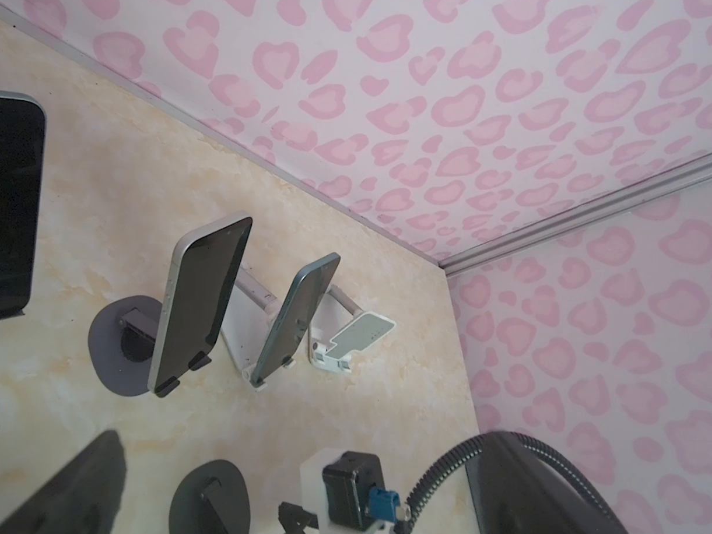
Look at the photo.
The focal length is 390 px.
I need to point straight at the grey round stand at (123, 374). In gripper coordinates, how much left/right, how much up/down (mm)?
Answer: Shift 159 millimetres left and 176 millimetres down.
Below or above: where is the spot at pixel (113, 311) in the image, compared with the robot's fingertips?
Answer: The spot at pixel (113, 311) appears above the robot's fingertips in the image.
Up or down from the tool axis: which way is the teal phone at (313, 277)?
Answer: Shift down.
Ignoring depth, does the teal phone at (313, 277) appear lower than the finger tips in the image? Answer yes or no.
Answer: No.
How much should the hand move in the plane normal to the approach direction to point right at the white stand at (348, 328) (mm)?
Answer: Shift 56 millimetres right and 230 millimetres down.
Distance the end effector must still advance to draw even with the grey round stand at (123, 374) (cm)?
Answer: About 19 centimetres along the axis.
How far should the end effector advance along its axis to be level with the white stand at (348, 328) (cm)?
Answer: 31 centimetres along the approach axis.
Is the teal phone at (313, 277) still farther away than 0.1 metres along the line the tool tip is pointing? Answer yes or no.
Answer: yes
